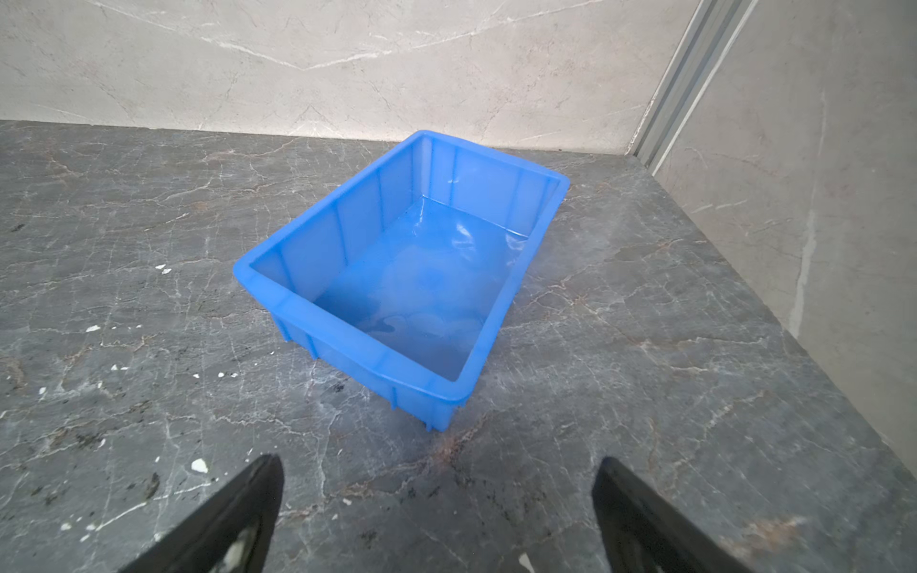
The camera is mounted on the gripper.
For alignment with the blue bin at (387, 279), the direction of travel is left.
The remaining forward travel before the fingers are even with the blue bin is 16 centimeters.
